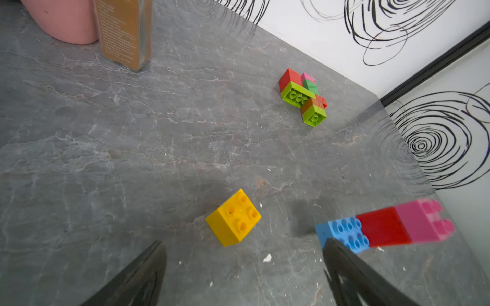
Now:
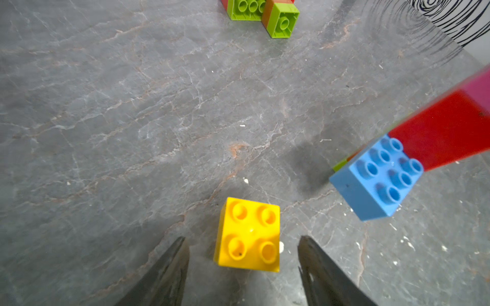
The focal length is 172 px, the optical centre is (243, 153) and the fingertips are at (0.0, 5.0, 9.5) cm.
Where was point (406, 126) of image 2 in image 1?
[366, 216]
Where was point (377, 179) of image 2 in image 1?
[341, 235]
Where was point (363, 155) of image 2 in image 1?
[338, 220]
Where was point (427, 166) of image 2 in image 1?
[371, 244]
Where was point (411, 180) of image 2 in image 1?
[359, 246]
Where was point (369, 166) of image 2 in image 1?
[339, 226]
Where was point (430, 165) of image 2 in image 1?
[373, 244]
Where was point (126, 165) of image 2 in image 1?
[198, 159]
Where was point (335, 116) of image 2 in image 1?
[328, 193]
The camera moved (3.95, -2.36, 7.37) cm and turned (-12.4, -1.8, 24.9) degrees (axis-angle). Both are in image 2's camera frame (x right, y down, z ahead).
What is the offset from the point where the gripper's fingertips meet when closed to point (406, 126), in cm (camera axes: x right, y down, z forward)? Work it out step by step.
Same point in image 1: (366, 216)
Lens distortion: small
Without the rotation = (366, 216) rotated by (12.4, 1.8, -24.9) degrees = (379, 121)
Disparity in x = 379 - 406 = -27 px
Pixels from centre = 379 - 243 = 136 px
Depth = (focal length * move right - pixels from centre * move ahead) / disparity = (172 * 3.95 - 136 * 7.37) / (-27) = (679.4 - 1002.32) / (-27) = -322.92 / (-27) = 12.0 cm
Right of the camera = (x - centre x) * depth / focal length = (406 - 243) * 12.0 / 172 = 11.4 cm
Down from the camera = (y - centre y) * depth / focal length = (126 - 153) * 12.0 / 172 = -1.9 cm
From the fingertips = (right, down, depth) - fingertips = (11.4, -1.9, 12.0) - (0.0, 5.0, 9.5) = (11.4, -6.9, 2.5) cm
Would the fingertips close on that exact spot? no
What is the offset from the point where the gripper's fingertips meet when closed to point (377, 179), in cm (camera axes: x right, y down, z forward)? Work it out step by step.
Same point in image 1: (341, 235)
Lens distortion: small, but non-square pixels can throw off triangulation
Estimated depth ~ 10.3 cm
Right of the camera ~ 8.0 cm
Down from the camera ~ 1.4 cm
From the fingertips = (right, down, depth) - fingertips = (8.0, 1.4, 10.3) - (0.0, 5.0, 9.5) = (8.0, -3.6, 0.8) cm
Would the fingertips close on that exact spot? no
